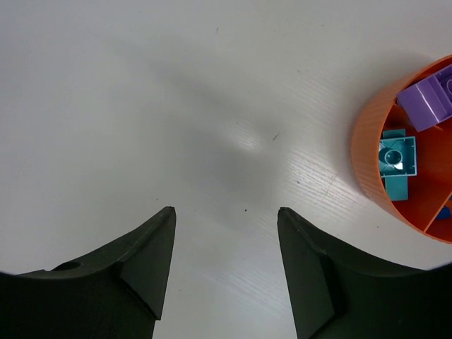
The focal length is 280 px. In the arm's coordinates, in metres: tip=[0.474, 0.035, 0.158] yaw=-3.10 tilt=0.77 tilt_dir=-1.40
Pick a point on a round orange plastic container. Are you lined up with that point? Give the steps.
Round orange plastic container: pixel (431, 187)
Where the gripper would land if lowered vertically: (245, 177)
Error right in the image ~ 0.158 m
Error up in the image ~ 0.001 m
Image right, in the arm's axes = (cos(yaw), sin(yaw)) = (cos(-3.10), sin(-3.10)) = (-0.999, -0.042)
Image up, in the arm's axes = (-sin(yaw), cos(yaw)) = (0.042, -0.999)
Move = error right * image right + error up * image up = 0.158 * (-0.999, -0.042) + 0.001 * (0.042, -0.999) = (-0.158, -0.008) m
Target = tip + move = (0.474, 0.035) + (-0.158, -0.008) = (0.316, 0.027) m
Length of the move = sqrt((-0.158)**2 + (-0.008)**2) = 0.158 m
Lined up (within 0.02 m)? 0.158 >= 0.02, so no
